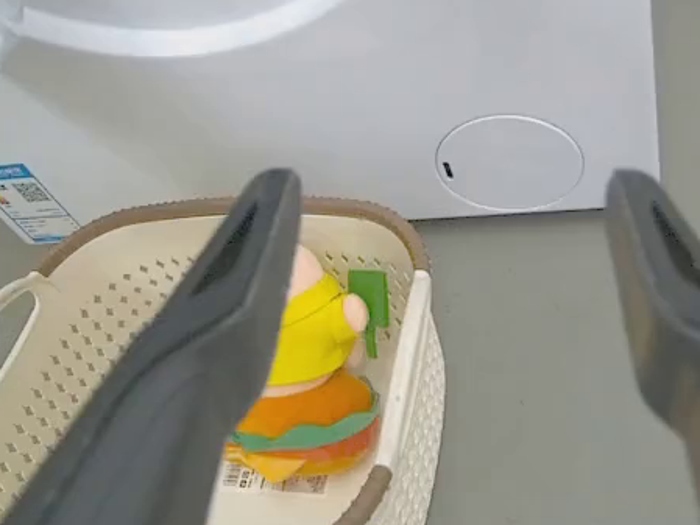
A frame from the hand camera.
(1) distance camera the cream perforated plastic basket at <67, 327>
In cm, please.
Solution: approx. 59.2cm
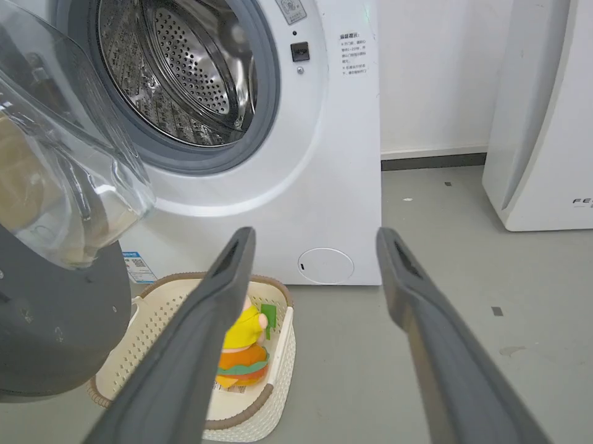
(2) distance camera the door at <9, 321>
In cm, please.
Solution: approx. 17.4cm
